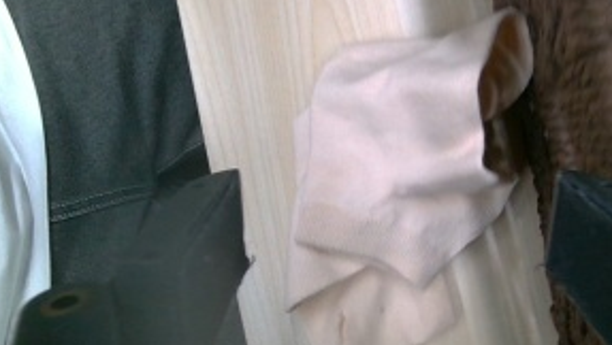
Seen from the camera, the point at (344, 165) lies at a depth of 20 cm.
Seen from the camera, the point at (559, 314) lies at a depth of 19 cm.
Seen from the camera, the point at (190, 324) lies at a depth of 7 cm.
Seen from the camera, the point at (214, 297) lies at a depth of 8 cm.
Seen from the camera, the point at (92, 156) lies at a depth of 33 cm.
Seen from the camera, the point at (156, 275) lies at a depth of 7 cm.
